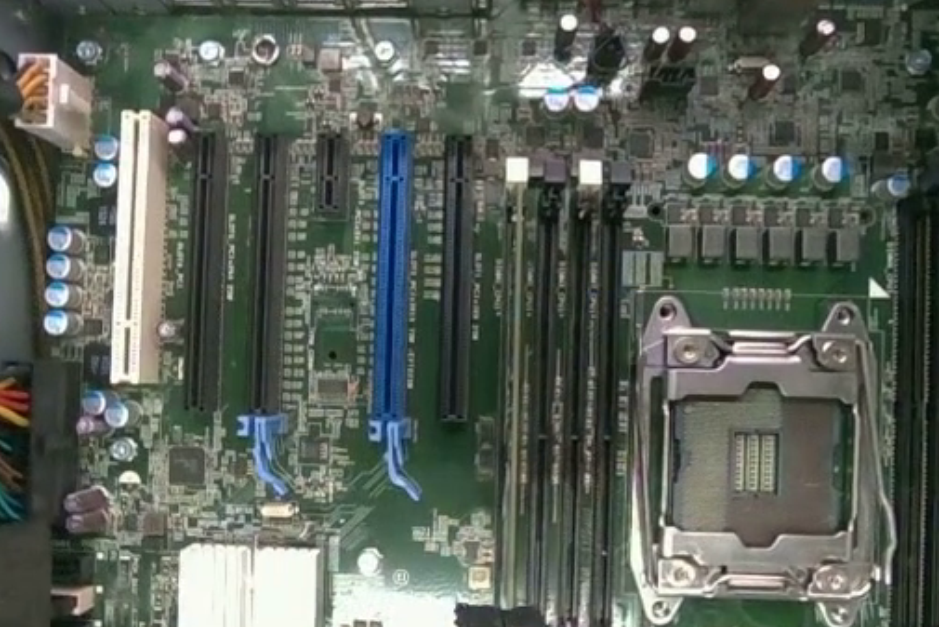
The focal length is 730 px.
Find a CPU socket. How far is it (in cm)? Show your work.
Position in the image: (757, 475)
Edge pixels: (760, 597), (768, 331)
Size in pixels = √((768 - 760)² + (597 - 331)²) = 266 px
Real size ≈ 8.3 cm
Distance from the camera = focal length × real size / size in pixels = 730 × 8.3 / 266 = 22.8 cm
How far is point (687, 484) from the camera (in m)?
0.23
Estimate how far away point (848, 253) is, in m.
0.23
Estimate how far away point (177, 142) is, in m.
0.23
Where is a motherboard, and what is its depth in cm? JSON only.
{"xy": [564, 311], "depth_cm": 23.4}
